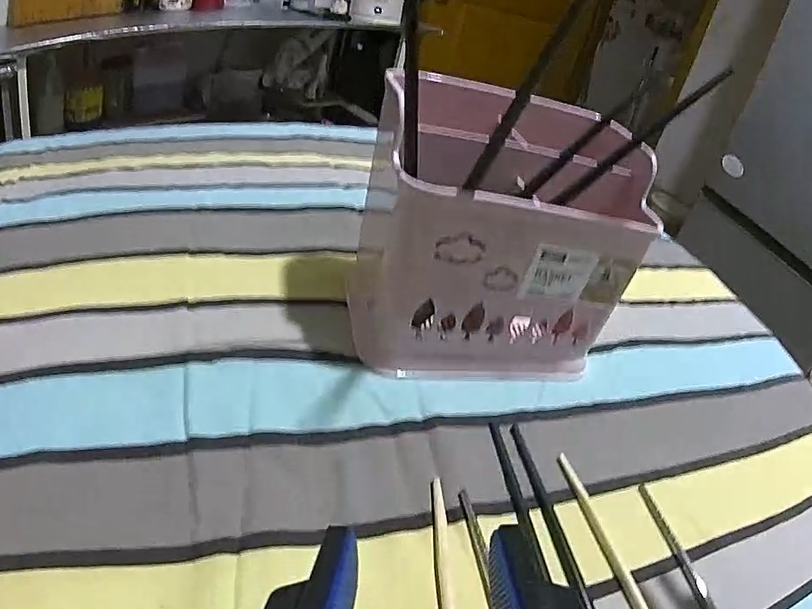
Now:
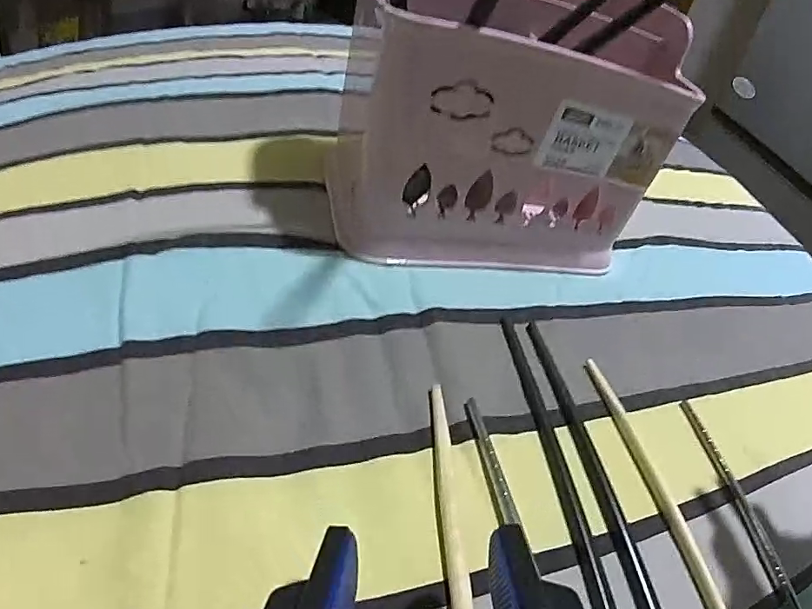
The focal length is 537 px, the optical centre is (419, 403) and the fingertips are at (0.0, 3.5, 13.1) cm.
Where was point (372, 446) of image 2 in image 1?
[387, 525]
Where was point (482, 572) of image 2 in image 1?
out of view
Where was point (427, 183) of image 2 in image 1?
[431, 312]
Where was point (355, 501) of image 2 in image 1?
[373, 567]
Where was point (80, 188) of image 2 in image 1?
[138, 293]
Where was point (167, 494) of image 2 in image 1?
[230, 557]
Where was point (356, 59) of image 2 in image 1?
[372, 173]
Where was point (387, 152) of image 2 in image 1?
[400, 289]
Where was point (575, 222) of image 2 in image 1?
[553, 337]
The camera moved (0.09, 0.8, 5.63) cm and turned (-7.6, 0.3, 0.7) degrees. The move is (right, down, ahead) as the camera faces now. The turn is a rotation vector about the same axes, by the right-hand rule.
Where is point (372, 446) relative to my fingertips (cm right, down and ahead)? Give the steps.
Same point in image 1: (387, 525)
Lens distortion: small
Corrected for the turn = (387, 525) rotated by (7.6, -0.3, -0.7) degrees = (386, 452)
Disparity in x = 386 - 372 = 14 px
Pixels from centre = 386 - 419 = -33 px
Depth = (focal length · move right - pixels from centre · move ahead) / disparity = (537 · 0.09 - (-33) · 5.63) / 14 = (48.33 - (-185.79)) / 14 = 234.12 / 14 = 16.7 cm
Right of the camera = (x - centre x) · depth / focal length = (372 - 419) · 16.7 / 537 = -1.5 cm
Down from the camera = (y - centre y) · depth / focal length = (446 - 403) · 16.7 / 537 = 1.3 cm
From the fingertips = (right, down, depth) - fingertips = (-1.5, 1.3, 16.7) - (0.0, 3.5, 13.1) = (-1.5, -2.2, 3.6) cm
Between the fingers? no
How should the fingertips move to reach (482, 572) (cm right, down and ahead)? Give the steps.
Same point in image 1: out of view, so can't triangulate
Depth by eye ≈ 15.8 cm
Right of the camera ≈ 1.9 cm
Down from the camera ≈ 5.2 cm
From the fingertips = (right, down, depth) - fingertips = (1.9, 5.2, 15.8) - (0.0, 3.5, 13.1) = (1.9, 1.7, 2.7) cm
Between the fingers? no
